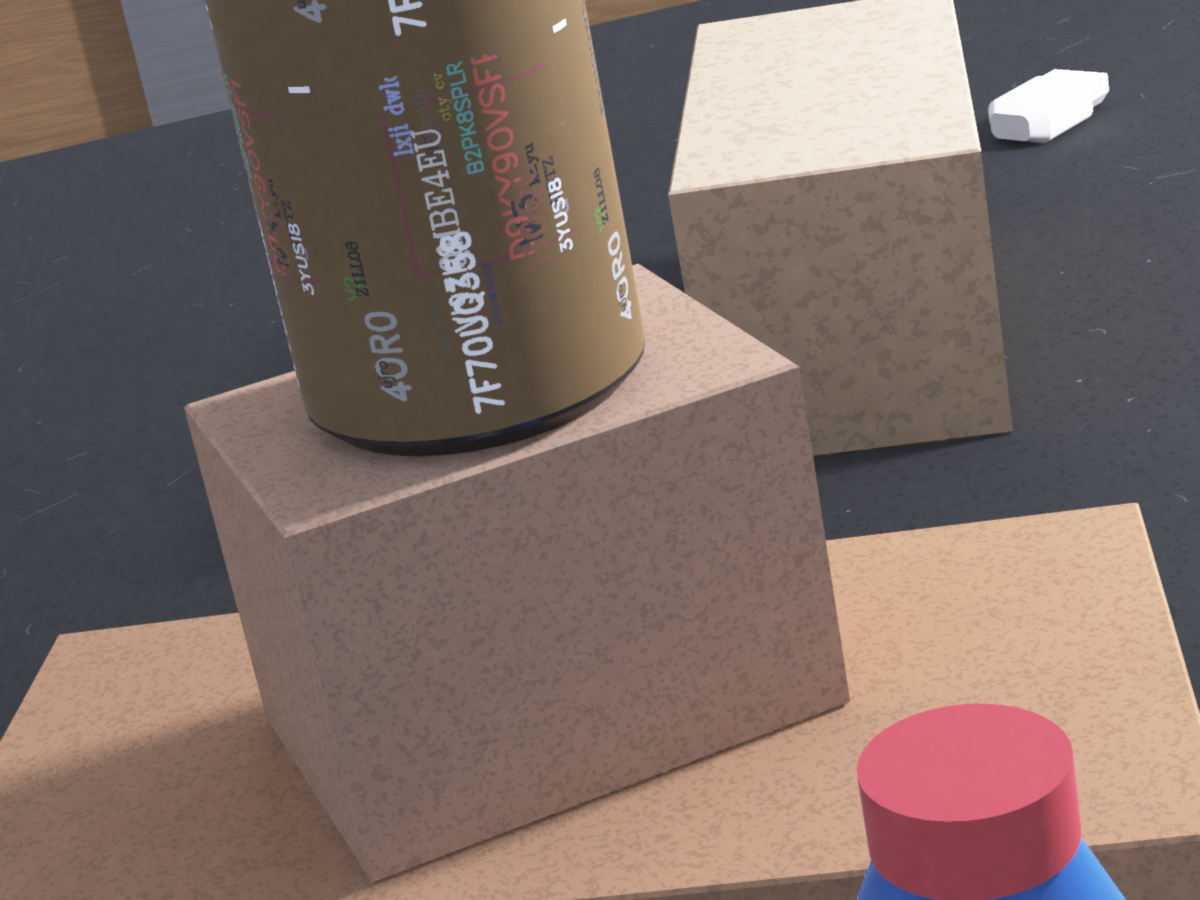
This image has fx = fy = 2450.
As seen in the photo, which lies farther from the camera: the box at pixel (x=530, y=591) or the plug at pixel (x=1047, y=106)?
[A] the plug [B] the box
A
Distance of the box at pixel (x=530, y=591) relative to the plug at pixel (x=1047, y=106)?
[A] 51.1 cm [B] 24.2 cm [C] 16.7 cm [D] 35.2 cm
A
What's the straight distance from the spot at pixel (x=923, y=761) over to the spot at pixel (x=68, y=290)?
[A] 158.9 cm [B] 66.7 cm [C] 103.0 cm [D] 245.3 cm
B
Determine the distance from the spot at pixel (x=362, y=349) to the spot at pixel (x=284, y=365).
[A] 40.8 cm [B] 58.9 cm [C] 122.8 cm [D] 85.0 cm
A
